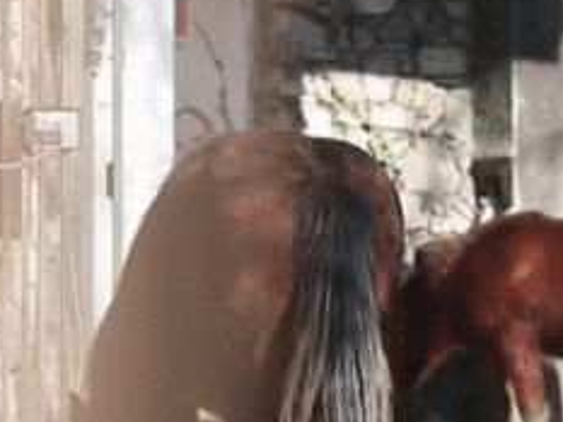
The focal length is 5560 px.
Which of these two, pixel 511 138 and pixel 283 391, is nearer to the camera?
pixel 283 391

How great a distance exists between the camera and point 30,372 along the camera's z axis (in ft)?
64.3

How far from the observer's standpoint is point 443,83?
3235cm

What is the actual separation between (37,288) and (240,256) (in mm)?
5172

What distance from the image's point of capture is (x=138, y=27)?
23503mm

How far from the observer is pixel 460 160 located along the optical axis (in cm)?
3239

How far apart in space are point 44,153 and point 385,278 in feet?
15.3

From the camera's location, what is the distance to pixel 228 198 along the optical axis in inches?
577

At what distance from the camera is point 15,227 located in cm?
1987

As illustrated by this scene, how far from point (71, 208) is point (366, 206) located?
5462mm

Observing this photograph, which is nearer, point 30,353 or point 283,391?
point 283,391

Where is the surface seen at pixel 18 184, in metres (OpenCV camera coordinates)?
(-0.92, -0.09, 19.53)

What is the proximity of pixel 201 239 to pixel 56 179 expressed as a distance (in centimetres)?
519

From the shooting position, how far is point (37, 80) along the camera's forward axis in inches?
799

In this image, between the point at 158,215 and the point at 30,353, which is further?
the point at 30,353

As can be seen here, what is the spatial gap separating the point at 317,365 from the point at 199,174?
1119mm

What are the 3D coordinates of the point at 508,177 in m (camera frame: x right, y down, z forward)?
(1.32, -0.20, 32.27)

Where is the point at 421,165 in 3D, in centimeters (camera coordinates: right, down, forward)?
(81, -27, 3221)

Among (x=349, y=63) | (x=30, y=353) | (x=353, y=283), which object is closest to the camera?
(x=353, y=283)

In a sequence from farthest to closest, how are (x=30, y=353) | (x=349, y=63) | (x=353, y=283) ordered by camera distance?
(x=349, y=63), (x=30, y=353), (x=353, y=283)

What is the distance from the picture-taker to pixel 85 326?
20.1 meters

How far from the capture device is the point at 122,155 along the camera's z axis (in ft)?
71.2

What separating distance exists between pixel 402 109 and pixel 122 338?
663 inches
